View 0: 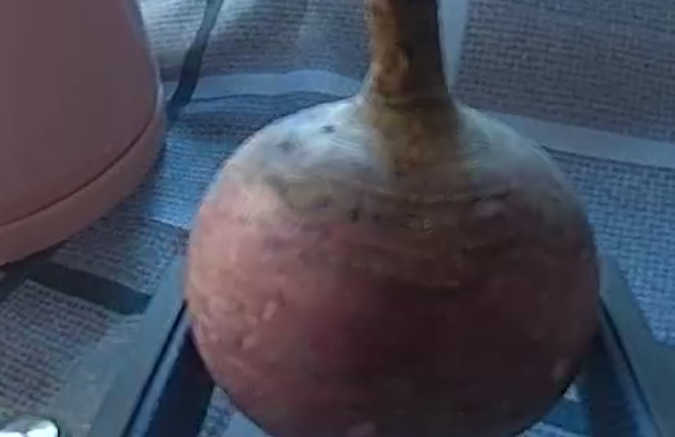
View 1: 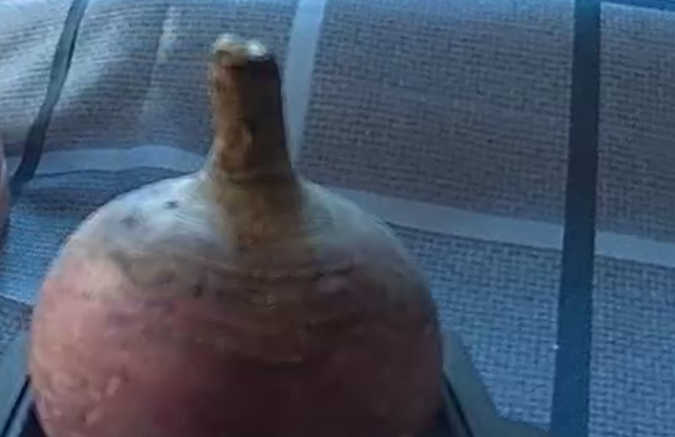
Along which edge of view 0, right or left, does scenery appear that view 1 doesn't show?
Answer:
left
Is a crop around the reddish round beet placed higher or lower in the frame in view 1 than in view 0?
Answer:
lower
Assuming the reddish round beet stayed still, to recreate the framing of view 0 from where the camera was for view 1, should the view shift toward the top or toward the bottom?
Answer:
toward the bottom
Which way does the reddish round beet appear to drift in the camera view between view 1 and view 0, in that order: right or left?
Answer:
right
